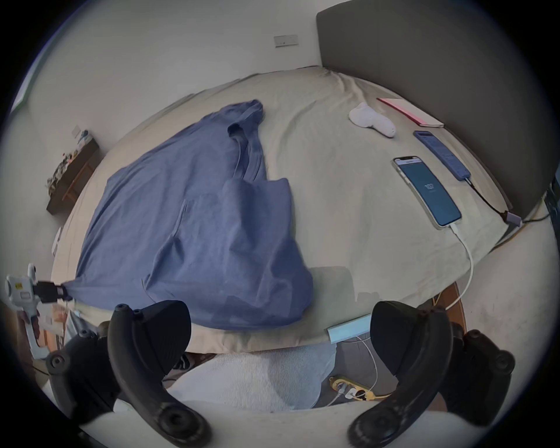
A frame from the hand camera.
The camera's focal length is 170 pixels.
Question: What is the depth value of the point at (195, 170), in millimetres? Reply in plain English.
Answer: The depth of the point at (195, 170) is 301 mm.

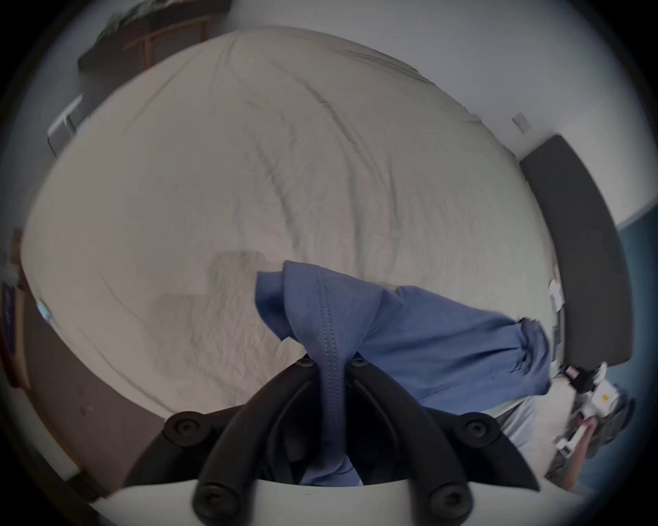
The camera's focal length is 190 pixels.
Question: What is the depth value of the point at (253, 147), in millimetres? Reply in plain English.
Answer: The depth of the point at (253, 147) is 225 mm.

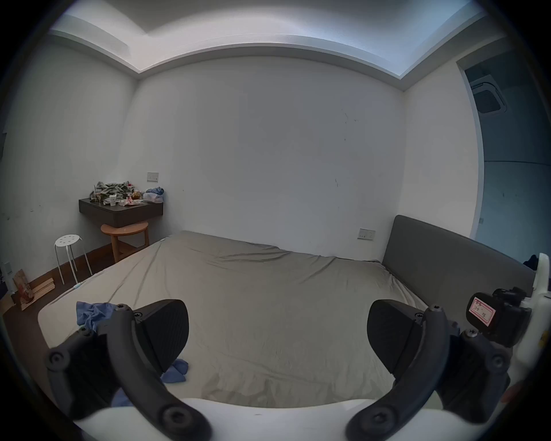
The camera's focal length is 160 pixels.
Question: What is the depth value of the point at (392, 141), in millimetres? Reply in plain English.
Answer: The depth of the point at (392, 141) is 1159 mm.

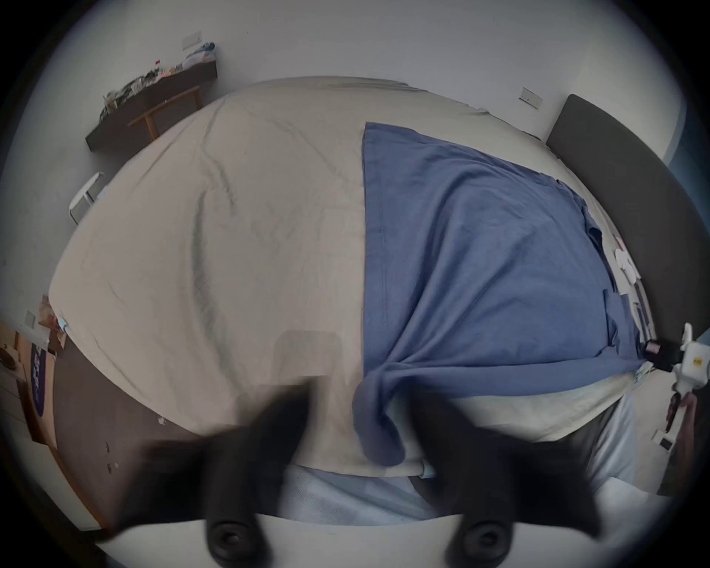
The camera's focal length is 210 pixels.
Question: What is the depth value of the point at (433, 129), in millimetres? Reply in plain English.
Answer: The depth of the point at (433, 129) is 426 mm.

